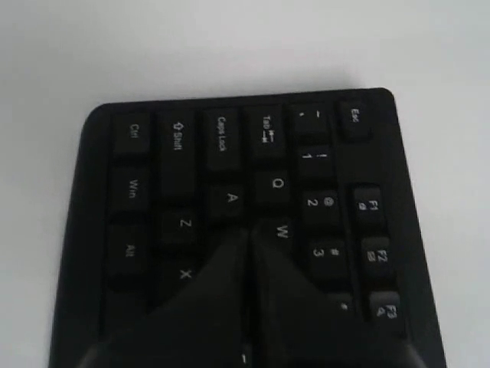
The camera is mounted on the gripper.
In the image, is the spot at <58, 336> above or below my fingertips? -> below
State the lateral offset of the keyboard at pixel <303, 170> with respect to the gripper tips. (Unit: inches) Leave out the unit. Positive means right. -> +0.9
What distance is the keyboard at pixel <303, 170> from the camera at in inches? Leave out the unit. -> 6.0
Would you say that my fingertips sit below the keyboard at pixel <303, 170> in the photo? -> yes
